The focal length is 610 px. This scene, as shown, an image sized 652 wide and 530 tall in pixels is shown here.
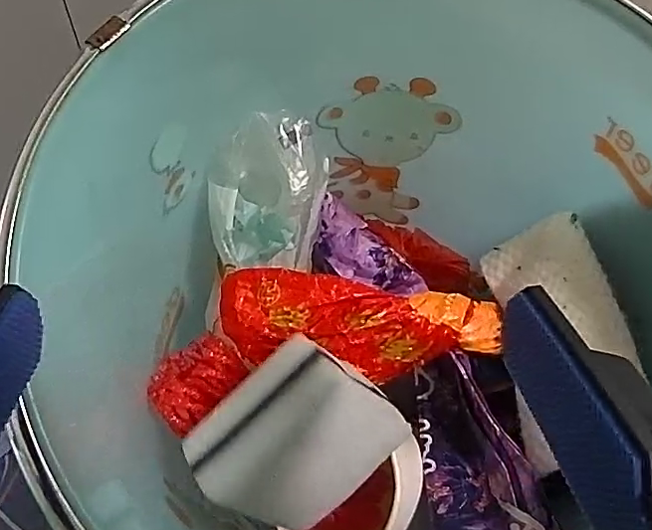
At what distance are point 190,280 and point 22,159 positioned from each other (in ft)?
0.386

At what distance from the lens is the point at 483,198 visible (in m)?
0.279

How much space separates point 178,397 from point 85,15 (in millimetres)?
653

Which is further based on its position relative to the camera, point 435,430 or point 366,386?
point 435,430

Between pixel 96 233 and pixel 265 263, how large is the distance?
0.079 m

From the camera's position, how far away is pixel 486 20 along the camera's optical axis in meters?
0.205

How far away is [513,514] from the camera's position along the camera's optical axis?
0.190 meters

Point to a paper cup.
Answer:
[369, 528]

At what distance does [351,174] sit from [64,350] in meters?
0.183

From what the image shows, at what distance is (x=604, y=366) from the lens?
0.302 feet

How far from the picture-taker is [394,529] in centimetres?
20.4

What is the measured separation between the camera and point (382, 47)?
0.225 m

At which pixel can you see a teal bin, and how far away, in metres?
(469, 31), 0.212 metres

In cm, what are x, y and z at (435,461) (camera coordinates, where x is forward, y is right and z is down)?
(22.0, 4.1, 7.5)

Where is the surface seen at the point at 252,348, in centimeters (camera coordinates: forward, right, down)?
(21.9, -2.6, 3.0)

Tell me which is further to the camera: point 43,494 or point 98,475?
point 98,475

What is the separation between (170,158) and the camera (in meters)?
0.207

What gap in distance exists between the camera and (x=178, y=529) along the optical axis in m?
0.158

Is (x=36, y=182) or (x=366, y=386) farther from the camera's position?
(x=366, y=386)
